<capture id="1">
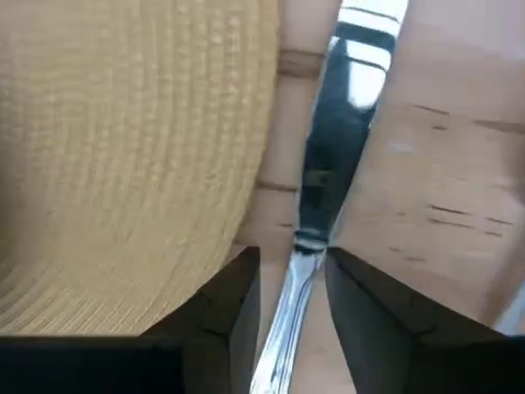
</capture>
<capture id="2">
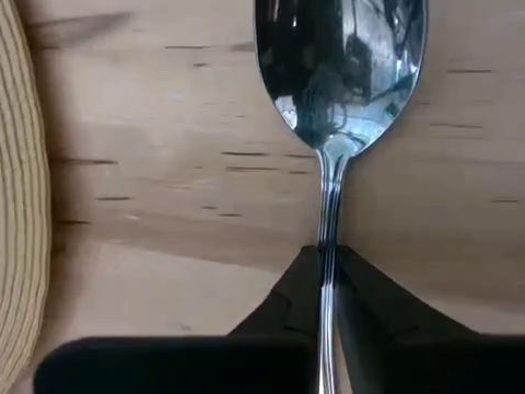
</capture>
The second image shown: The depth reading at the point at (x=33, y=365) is 173 mm.
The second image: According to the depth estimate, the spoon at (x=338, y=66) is 84 mm from the camera.
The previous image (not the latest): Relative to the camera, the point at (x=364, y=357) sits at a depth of 77 mm.
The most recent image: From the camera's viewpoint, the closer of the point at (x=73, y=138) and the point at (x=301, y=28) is the point at (x=301, y=28).
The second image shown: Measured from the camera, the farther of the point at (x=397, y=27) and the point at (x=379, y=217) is the point at (x=379, y=217).
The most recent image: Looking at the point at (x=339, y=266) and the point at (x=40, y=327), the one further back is the point at (x=40, y=327).
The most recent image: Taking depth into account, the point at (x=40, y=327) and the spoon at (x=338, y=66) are 165 mm apart.
